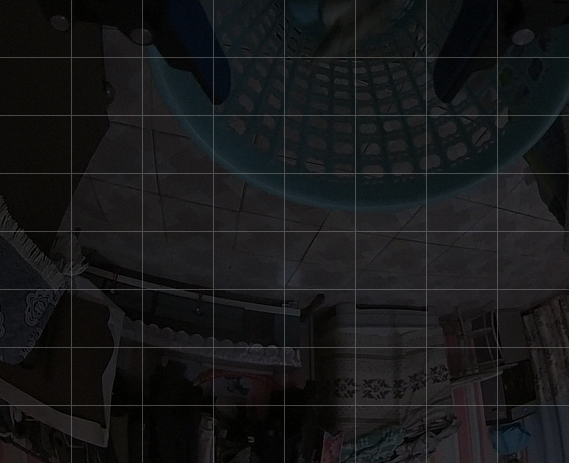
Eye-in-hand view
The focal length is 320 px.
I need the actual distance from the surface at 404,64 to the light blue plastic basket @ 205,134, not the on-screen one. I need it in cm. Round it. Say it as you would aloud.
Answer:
twenty-two centimetres
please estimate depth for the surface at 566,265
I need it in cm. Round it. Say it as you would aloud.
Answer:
one hundred fifty centimetres
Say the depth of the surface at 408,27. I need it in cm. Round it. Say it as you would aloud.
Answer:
twenty-eight centimetres
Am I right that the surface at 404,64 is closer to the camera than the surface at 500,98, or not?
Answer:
no
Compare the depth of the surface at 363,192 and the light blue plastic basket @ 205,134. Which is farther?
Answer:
the surface at 363,192
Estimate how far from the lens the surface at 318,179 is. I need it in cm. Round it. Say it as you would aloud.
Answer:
twenty-four centimetres
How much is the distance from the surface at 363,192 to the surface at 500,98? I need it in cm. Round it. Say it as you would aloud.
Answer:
thirteen centimetres
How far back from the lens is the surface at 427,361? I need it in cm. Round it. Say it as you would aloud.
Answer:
one hundred seventy-one centimetres
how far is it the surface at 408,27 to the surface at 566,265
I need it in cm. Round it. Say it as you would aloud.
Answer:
two hundred seventeen centimetres
